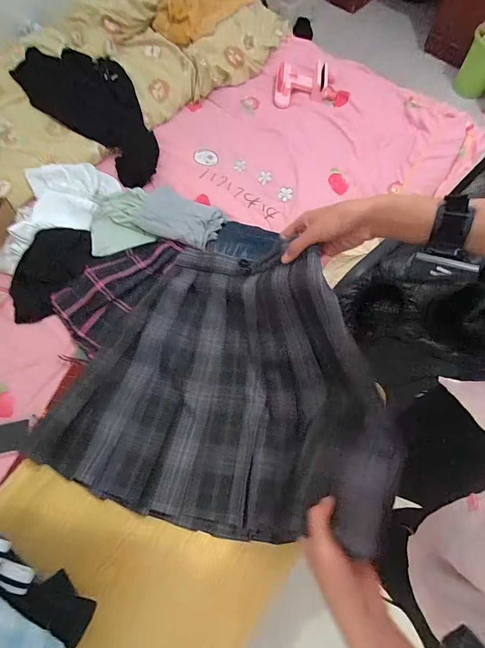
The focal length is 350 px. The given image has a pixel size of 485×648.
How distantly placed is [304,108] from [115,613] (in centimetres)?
145.9

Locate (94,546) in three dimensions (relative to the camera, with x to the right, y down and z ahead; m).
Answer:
(-0.201, 0.303, 0.470)

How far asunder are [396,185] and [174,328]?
0.913 m

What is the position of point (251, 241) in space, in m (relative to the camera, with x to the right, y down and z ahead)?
(0.025, -0.226, 0.985)

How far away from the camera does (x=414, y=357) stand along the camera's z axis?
0.967m

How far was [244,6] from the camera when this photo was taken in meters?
1.339

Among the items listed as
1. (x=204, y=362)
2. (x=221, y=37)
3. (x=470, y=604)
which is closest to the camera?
(x=470, y=604)

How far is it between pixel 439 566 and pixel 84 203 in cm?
113.1

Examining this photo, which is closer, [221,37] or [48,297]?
[48,297]

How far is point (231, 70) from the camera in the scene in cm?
128.7

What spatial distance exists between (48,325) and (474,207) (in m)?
0.936

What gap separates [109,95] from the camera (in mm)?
1196

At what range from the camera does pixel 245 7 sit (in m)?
1.335

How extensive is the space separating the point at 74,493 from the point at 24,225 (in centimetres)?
78.9

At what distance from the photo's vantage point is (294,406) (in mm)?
504

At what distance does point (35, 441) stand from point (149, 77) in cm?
130.2

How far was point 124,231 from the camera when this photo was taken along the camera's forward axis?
102.5 centimetres

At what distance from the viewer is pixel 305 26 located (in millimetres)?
2289

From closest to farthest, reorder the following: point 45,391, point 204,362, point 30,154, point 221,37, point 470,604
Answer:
point 470,604, point 204,362, point 45,391, point 30,154, point 221,37

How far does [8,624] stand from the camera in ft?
1.014

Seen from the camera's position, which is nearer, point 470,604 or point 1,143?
point 470,604

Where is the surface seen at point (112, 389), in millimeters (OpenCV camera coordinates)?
(-201, 102, 540)

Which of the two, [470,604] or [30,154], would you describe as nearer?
[470,604]
